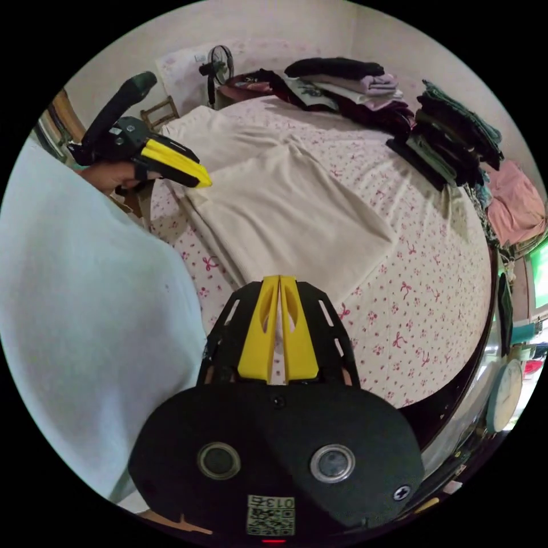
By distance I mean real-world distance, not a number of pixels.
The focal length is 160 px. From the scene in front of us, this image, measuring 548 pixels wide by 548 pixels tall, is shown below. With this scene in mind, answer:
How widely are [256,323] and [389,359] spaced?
23.4 cm

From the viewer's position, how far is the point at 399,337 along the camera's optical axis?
19.2 centimetres

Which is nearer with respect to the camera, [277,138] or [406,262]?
[406,262]

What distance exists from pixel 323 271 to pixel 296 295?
13.3 cm

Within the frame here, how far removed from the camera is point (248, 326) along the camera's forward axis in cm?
7.7

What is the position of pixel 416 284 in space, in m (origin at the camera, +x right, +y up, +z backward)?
(0.252, -0.013, -0.215)

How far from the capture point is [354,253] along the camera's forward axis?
22.4 centimetres

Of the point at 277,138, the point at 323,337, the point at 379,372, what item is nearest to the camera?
the point at 323,337

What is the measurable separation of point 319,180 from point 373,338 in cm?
27.8

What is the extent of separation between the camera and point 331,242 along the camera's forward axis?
0.228 meters

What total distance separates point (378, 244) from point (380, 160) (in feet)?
0.989

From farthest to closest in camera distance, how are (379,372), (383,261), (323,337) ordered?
(383,261) > (379,372) > (323,337)

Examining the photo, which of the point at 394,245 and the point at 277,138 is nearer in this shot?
the point at 394,245

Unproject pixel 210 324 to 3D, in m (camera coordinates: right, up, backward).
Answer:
(-0.088, -0.064, -0.201)

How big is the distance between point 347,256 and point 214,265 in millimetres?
198

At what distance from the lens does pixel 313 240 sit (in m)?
0.228

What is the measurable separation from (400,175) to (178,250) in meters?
0.550

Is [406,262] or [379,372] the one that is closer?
[379,372]

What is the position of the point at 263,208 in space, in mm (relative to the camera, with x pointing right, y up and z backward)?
(-19, 109, -239)

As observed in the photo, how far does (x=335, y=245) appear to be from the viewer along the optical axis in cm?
22.6

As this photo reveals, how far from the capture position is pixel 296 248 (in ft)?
0.735

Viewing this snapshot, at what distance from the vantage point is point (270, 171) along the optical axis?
261mm

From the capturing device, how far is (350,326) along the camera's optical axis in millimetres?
197
